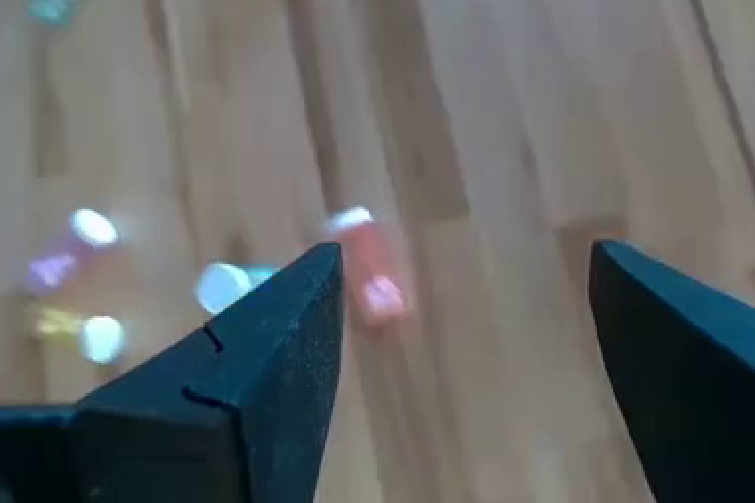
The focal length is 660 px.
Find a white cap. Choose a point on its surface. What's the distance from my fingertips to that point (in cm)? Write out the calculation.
Where the fingertips would meet: at (479, 267), depth ≈ 10.9 cm
White cap: at (214, 293), depth ≈ 35.1 cm
Forward = object depth - fingertip depth = 35.1 - 10.9 = 24.2 cm
Right of the fingertips ≈ -11.8 cm
Down from the fingertips ≈ 5.5 cm
Distance = sqrt(forward^2 + right^2 + down^2) = sqrt(24.2^2 + (-11.8)^2 + 5.5^2) = 27.5 cm
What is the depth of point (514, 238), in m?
0.377
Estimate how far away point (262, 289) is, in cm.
8.5
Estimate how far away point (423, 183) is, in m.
0.394
